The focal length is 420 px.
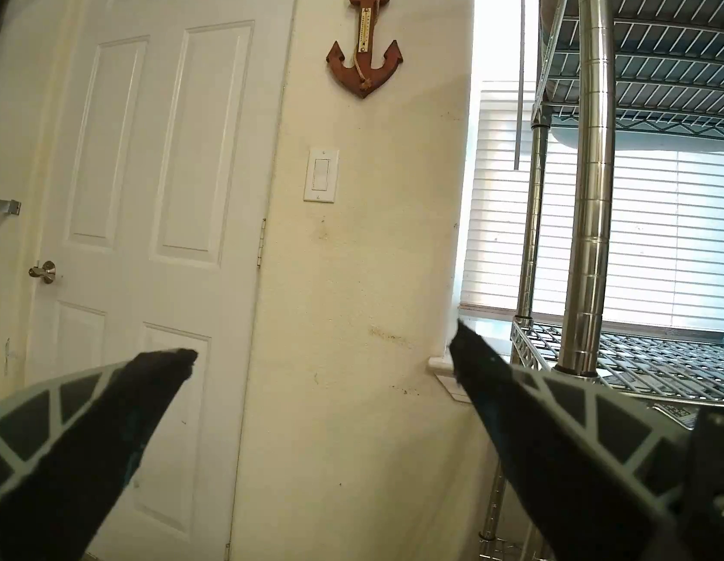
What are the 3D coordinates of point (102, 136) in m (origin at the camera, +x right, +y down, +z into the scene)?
(-0.754, -0.416, 1.096)

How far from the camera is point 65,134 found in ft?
3.729

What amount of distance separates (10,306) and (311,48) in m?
1.225

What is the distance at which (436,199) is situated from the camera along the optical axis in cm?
80.7

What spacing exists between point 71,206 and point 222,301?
61.9 cm

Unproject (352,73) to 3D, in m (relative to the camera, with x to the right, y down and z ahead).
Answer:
(-0.014, -0.429, 0.833)

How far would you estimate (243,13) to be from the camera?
3.185 ft

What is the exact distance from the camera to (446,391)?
79.8cm

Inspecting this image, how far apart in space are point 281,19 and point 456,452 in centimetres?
103.3

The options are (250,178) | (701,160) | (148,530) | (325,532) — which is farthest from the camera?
(148,530)

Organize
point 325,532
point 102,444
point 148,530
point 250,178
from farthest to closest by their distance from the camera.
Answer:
point 148,530 > point 250,178 > point 325,532 > point 102,444

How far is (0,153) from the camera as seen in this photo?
1174mm

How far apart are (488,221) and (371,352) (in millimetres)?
345

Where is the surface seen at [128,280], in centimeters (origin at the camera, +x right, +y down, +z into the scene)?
(-62.6, 0.5, 106.3)

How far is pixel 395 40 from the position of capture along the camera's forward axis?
812 mm

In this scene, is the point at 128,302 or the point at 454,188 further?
the point at 128,302

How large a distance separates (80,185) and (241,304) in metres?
0.668

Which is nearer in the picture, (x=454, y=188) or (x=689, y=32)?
(x=689, y=32)

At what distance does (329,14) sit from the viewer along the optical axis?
2.841ft

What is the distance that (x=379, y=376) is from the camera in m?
0.833

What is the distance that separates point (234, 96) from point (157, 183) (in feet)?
1.013

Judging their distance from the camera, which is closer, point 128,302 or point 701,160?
point 701,160

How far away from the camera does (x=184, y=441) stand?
1002mm
